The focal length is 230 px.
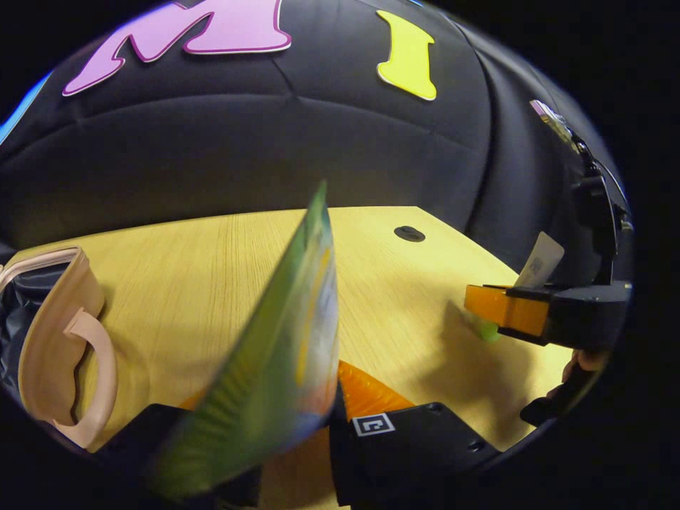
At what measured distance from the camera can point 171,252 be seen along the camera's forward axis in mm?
239

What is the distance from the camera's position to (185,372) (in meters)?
0.119

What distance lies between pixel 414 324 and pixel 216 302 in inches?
7.75

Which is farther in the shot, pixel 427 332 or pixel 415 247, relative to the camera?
pixel 415 247

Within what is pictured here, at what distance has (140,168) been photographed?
0.210 meters

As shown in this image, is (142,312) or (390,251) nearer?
(142,312)

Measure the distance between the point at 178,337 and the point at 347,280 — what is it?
187 mm

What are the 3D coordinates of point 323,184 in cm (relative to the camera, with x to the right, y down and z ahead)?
(-2.4, -13.4, 36.3)

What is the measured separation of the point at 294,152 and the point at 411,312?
290 millimetres

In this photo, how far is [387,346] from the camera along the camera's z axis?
0.183 m

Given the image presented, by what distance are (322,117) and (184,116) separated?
198mm

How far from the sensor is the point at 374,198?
44.0 cm

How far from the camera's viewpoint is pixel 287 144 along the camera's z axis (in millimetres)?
291

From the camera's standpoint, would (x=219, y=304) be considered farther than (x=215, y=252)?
No

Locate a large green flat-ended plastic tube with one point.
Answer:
(275, 354)

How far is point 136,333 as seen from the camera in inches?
5.07

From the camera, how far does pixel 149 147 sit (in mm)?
197

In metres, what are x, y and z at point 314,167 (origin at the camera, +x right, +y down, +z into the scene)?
(-0.035, -0.157, 0.334)
